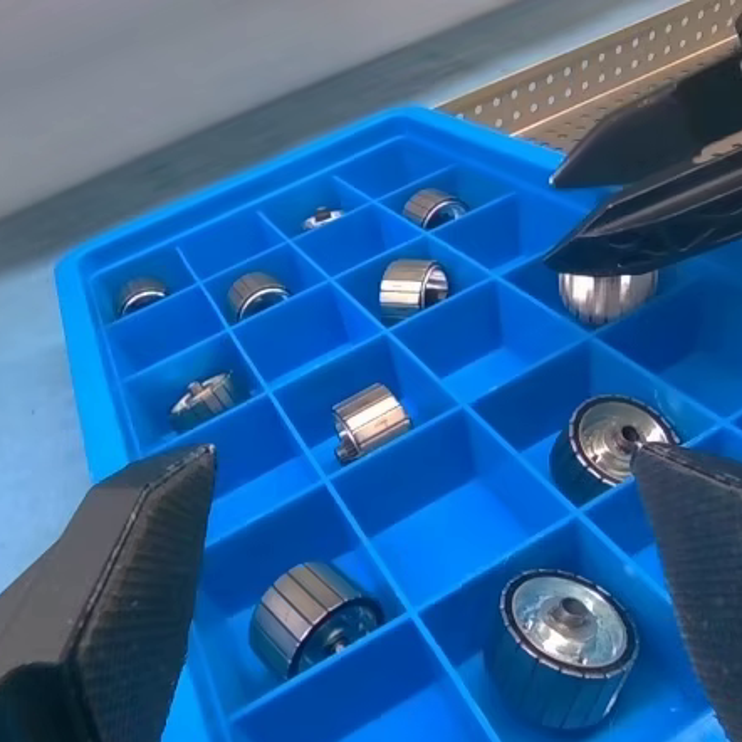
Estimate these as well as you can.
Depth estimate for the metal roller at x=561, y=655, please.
about 154 mm

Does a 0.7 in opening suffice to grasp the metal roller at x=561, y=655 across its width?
no

